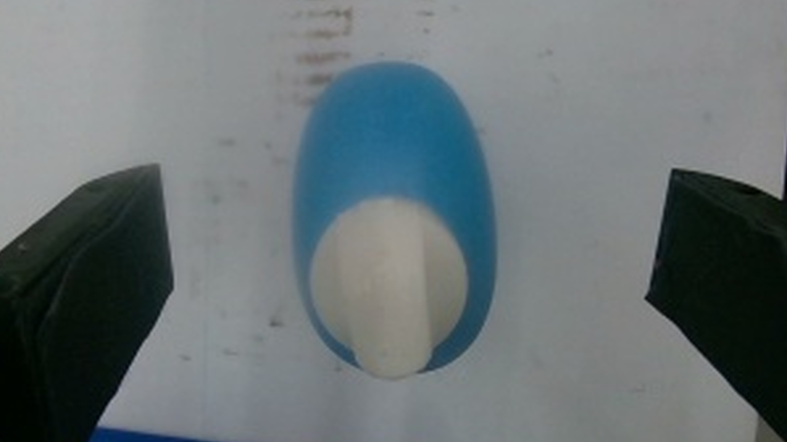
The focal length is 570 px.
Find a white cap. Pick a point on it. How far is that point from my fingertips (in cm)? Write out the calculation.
Where the fingertips would meet: at (401, 191), depth ≈ 11.4 cm
White cap: at (388, 277), depth ≈ 11.0 cm
Forward = object depth - fingertip depth = 11.0 - 11.4 = -0.4 cm
Right of the fingertips ≈ -0.3 cm
Down from the fingertips ≈ 1.6 cm
Total distance = √(forward² + right² + down²) = √((-0.4)² + (-0.3)² + 1.6²) = 1.7 cm
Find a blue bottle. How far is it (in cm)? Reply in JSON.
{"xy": [393, 193], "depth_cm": 12.5}
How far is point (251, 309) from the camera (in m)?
0.32
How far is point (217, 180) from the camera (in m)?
0.32
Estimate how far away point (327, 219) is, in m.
0.13
